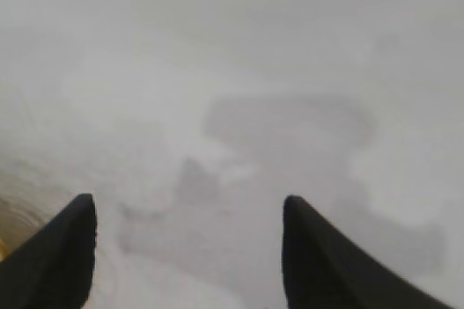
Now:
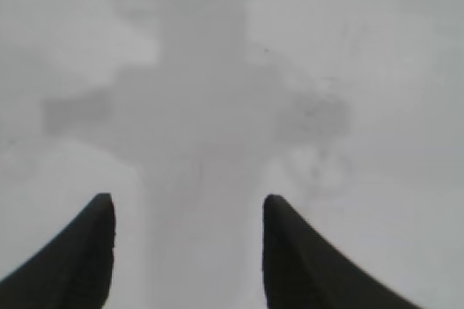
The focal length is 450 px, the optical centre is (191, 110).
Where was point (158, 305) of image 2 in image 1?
out of view
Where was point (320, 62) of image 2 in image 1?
out of view
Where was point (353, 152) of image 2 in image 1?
out of view
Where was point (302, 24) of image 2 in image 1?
out of view
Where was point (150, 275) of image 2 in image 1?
out of view
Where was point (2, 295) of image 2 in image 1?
on the gripper
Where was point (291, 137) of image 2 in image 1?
out of view
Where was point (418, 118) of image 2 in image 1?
out of view
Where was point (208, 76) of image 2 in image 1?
out of view
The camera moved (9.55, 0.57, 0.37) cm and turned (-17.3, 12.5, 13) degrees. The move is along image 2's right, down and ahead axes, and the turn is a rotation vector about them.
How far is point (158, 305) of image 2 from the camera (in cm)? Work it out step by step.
Same point in image 1: out of view, so can't triangulate
Depth ≈ 27.3 cm
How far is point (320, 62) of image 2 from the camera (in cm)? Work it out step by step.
Same point in image 1: out of view, so can't triangulate
Depth ≈ 25.2 cm
